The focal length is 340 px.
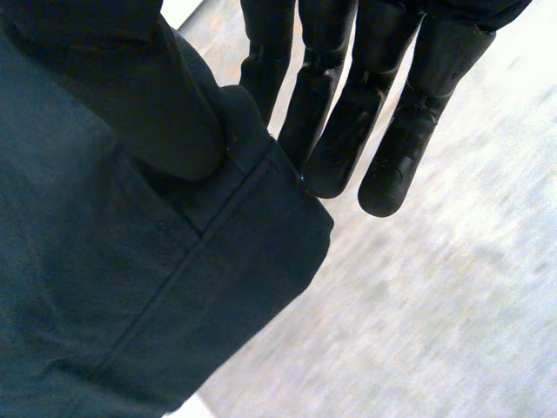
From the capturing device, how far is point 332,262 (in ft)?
2.136

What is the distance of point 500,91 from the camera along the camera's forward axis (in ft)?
2.037

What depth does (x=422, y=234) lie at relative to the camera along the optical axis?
615 mm

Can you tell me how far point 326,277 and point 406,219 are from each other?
182 millimetres

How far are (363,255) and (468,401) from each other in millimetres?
280

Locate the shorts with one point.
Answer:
(113, 287)

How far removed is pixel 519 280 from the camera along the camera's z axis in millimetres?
557

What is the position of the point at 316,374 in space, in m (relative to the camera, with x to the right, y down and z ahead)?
(0.074, 0.303, 0.613)

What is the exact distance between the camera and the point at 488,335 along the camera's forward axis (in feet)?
1.817

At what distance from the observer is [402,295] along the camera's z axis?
0.604 meters

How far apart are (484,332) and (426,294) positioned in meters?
0.103

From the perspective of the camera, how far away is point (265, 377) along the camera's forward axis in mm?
636

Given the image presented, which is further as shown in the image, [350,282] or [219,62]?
[219,62]

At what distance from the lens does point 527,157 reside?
0.586 m

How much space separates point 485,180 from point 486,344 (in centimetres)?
27.5

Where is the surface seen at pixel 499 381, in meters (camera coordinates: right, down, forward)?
(0.355, 0.278, 0.537)
